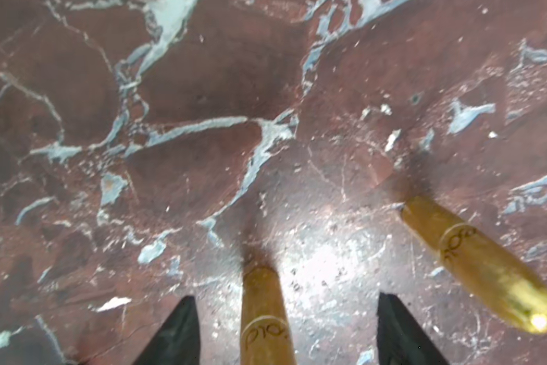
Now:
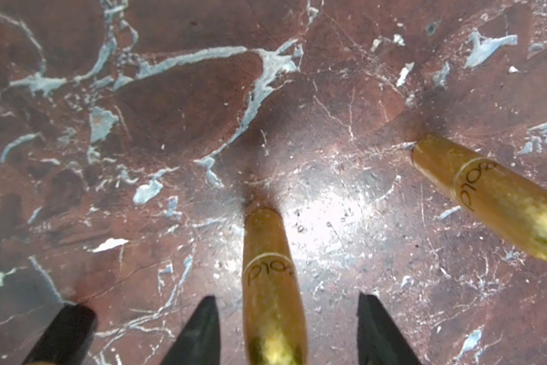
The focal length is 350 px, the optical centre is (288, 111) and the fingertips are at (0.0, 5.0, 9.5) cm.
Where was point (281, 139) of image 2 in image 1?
[278, 201]
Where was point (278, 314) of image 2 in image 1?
out of view
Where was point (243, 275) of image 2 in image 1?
[241, 335]
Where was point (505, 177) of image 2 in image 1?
[482, 244]
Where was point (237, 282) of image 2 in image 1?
[234, 341]
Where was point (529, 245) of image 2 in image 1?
[504, 313]
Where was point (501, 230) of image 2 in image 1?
[482, 296]
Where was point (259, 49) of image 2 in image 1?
[258, 119]
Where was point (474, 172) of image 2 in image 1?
[455, 238]
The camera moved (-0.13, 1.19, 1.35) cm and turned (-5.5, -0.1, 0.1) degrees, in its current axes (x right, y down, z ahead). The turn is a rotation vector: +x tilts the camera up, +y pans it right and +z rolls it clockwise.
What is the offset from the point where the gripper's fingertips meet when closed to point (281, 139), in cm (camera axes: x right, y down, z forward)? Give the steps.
Match in image 1: (278, 201)
Lens distortion: small, but non-square pixels can throw off triangulation
Depth ≈ 15.0 cm
Right of the camera = (x − centre x) × depth ÷ focal length = (281 − 288) × 15.0 ÷ 350 = -0.3 cm
Down from the camera = (y − centre y) × depth ÷ focal length = (139 − 111) × 15.0 ÷ 350 = 1.2 cm
Offset = (right, down, depth) − fingertips = (-0.3, 1.2, 15.0) − (0.0, 5.0, 9.5) = (-0.3, -3.8, 5.5) cm
Between the fingers? no
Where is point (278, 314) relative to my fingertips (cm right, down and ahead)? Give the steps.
Match in image 1: out of view, so can't triangulate
Depth ≈ 9.8 cm
Right of the camera ≈ -0.3 cm
Down from the camera ≈ 5.3 cm
Offset = (right, down, depth) − fingertips = (-0.3, 5.3, 9.8) − (0.0, 5.0, 9.5) = (-0.3, 0.3, 0.3) cm
Between the fingers? yes
